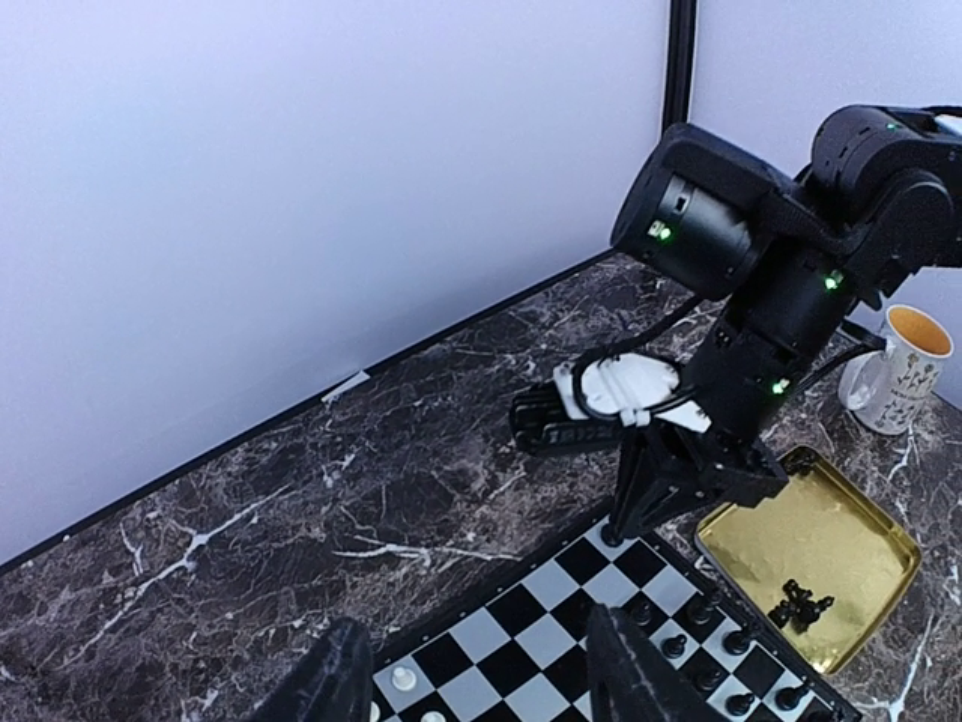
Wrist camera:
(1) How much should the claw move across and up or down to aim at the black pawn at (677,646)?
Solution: 14.0 cm to the right / 21.2 cm down.
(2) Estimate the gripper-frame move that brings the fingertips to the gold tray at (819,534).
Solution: 30.6 cm to the right / 19.9 cm down / 21.1 cm forward.
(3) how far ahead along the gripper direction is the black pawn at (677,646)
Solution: 13.3 cm.
